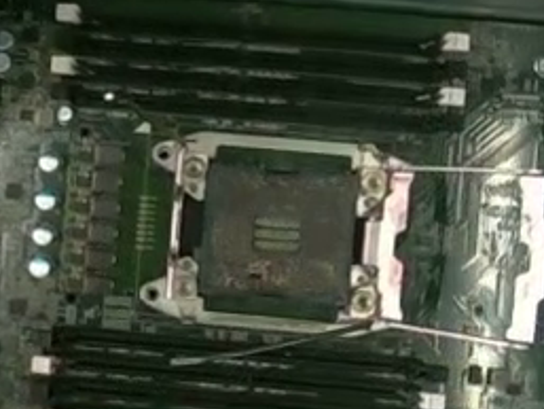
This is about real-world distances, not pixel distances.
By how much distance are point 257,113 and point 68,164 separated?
0.078 metres

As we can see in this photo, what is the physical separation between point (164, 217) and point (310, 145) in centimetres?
6.5

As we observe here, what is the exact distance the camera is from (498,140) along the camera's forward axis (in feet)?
1.143

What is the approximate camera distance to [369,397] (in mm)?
339

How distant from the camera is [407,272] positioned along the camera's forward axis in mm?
344

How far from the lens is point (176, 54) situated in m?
0.335

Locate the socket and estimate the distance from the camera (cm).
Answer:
(280, 236), 33.7 cm

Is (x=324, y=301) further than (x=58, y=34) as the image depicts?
Yes

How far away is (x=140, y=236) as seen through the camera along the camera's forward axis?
1.093 feet

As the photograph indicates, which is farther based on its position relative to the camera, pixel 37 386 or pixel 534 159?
pixel 534 159

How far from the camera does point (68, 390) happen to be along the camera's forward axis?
12.76 inches

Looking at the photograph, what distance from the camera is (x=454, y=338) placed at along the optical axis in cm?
34.6

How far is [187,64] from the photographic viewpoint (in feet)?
1.099

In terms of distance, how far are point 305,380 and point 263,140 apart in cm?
9.6

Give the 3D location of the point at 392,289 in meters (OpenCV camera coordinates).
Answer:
(0.045, 0.032, 0.332)

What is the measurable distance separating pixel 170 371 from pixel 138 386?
0.046ft

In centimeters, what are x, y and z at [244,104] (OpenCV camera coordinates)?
(-1.2, -4.0, 33.7)
